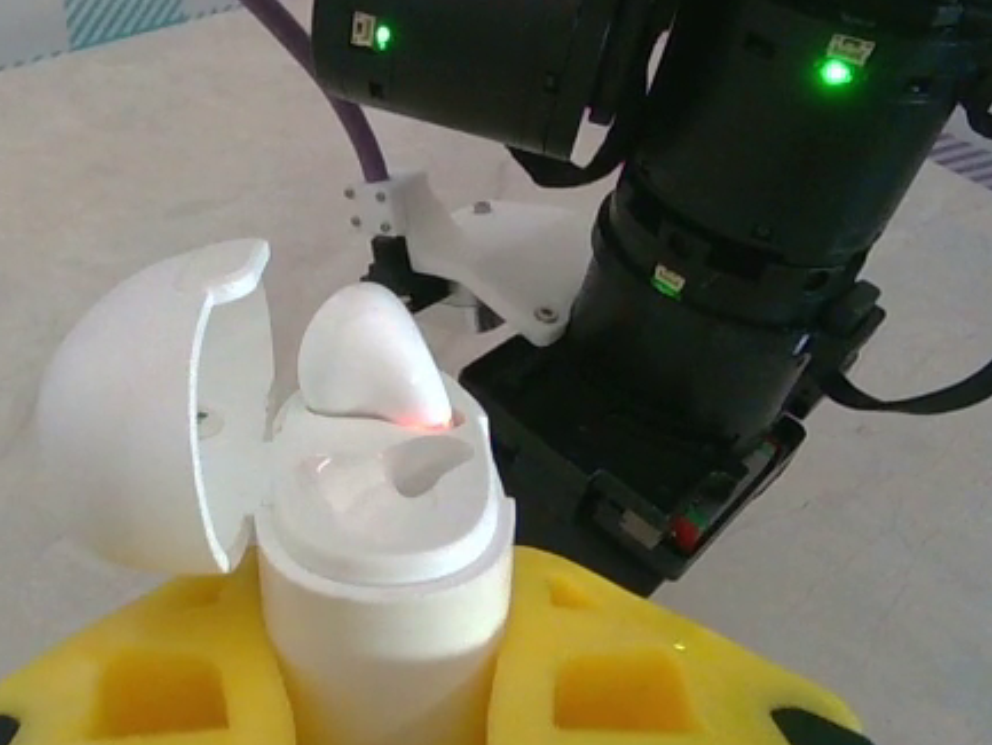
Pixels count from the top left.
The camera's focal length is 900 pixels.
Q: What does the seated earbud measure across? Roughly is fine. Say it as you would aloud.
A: twelve millimetres
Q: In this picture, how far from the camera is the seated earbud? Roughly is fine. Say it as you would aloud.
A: eighty-four millimetres
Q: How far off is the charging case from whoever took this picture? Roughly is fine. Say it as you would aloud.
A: sixty-five millimetres
